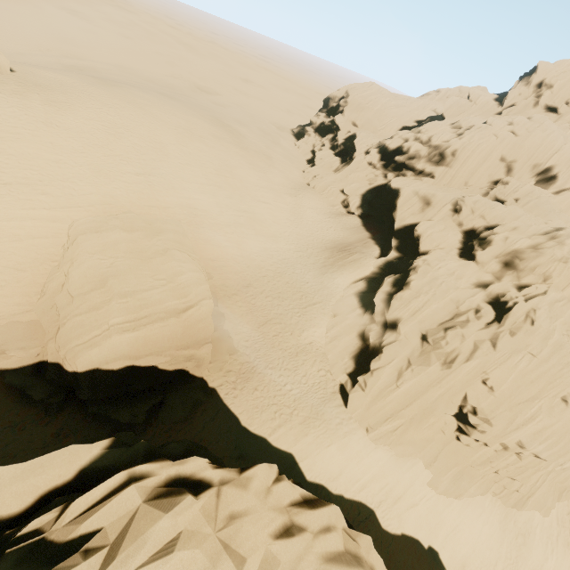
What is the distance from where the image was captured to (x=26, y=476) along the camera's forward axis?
5.95 meters

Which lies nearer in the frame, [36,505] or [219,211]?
[36,505]

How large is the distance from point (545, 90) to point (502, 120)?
11.6 meters

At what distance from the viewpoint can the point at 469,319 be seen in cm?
1998

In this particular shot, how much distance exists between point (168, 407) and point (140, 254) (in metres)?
8.79

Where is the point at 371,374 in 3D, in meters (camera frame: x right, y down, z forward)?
(5.87, 6.05, 19.25)

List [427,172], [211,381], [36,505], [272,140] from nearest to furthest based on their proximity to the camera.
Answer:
[36,505], [211,381], [427,172], [272,140]

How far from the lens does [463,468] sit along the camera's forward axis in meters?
18.3

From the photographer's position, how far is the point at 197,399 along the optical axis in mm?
16969

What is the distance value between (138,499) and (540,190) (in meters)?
46.4

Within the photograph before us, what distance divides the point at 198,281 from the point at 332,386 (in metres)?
11.6

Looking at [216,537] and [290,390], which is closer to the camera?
[216,537]

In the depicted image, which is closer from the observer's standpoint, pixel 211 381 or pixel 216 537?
pixel 216 537

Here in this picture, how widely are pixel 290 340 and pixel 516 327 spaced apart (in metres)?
14.9

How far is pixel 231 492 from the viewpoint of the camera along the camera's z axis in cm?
613

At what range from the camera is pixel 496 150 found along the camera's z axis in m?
34.7

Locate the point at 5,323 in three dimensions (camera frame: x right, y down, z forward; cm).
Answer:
(-1448, 201, 1478)

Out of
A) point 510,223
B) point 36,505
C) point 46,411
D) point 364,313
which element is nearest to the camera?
point 36,505

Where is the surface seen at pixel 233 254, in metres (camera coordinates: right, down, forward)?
(-4.62, -2.77, 25.70)

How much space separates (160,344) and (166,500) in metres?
11.2

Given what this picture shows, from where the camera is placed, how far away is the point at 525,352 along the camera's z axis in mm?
17469

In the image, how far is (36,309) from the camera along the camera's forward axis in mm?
14484

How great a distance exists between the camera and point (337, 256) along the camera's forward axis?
101ft
